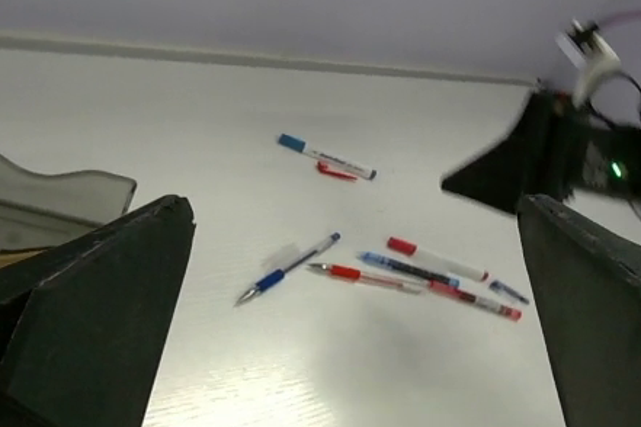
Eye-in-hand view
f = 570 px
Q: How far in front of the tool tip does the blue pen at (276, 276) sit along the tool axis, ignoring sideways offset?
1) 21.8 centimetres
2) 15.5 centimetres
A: 2) 15.5 centimetres
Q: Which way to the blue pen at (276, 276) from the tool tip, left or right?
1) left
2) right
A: 1) left
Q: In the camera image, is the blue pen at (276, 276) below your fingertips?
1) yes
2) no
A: 1) yes
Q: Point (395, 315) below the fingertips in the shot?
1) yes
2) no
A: 1) yes
